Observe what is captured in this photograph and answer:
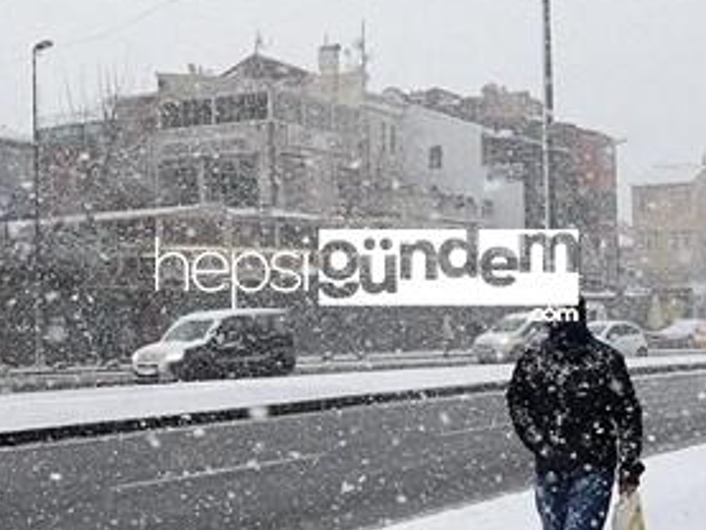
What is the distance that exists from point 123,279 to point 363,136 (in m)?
23.2

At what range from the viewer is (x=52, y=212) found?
207 ft

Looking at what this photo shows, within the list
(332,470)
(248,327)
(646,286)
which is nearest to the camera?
(332,470)

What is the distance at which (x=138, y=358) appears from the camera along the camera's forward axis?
28383 millimetres

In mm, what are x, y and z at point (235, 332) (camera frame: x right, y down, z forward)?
(-2923, 1684, 28408)

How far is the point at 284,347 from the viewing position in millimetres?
29795

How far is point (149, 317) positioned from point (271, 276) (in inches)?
254

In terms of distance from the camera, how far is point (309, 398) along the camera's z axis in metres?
20.8

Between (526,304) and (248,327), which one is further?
(526,304)

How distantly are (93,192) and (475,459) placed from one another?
4735cm

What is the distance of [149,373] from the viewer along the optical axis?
28108 millimetres

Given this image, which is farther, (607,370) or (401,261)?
(401,261)

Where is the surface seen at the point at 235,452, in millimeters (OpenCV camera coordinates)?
(-1525, 2436, 14801)

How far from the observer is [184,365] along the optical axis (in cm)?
2772

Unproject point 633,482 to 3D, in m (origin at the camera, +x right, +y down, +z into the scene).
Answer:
(1.53, 1.19, 6.20)

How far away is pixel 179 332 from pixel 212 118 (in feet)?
95.6

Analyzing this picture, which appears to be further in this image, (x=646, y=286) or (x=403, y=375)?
(x=646, y=286)

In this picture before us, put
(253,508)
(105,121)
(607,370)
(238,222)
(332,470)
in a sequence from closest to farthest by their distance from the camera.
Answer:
(607,370) → (253,508) → (332,470) → (238,222) → (105,121)

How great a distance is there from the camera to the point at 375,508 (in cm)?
1069

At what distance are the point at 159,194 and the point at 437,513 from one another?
48.5m

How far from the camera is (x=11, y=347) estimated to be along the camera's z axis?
38.0 meters

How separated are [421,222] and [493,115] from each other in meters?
22.4

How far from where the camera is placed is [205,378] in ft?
91.6
